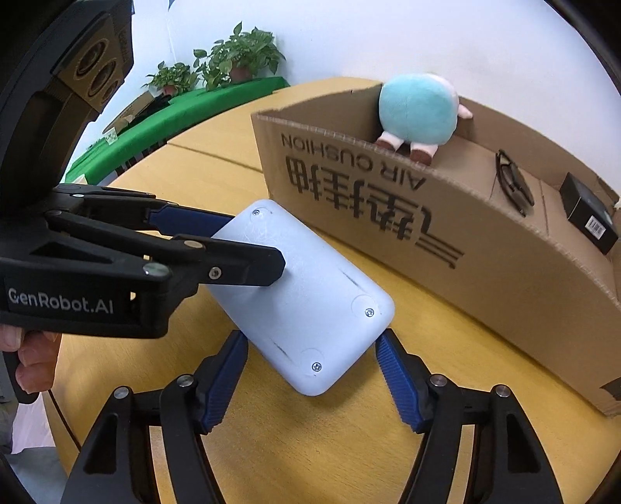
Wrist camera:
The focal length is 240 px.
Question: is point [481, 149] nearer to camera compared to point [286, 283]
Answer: nope

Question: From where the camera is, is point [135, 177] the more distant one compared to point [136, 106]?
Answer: nope

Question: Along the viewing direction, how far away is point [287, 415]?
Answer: Estimated at 115 mm.

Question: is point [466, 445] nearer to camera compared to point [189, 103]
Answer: yep

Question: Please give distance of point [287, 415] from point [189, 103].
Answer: Straight line: 1209 mm.

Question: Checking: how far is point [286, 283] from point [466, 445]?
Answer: They're about 143 mm apart.

